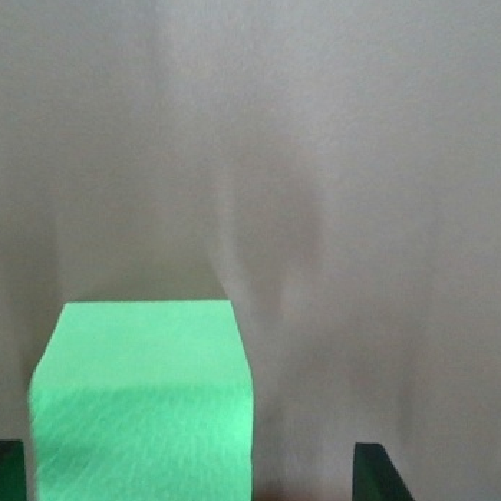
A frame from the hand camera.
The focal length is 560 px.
- jaws-to-green block at pixel (142, 438) translation: 0.01m to the left; 0.02m up; 0.02m back
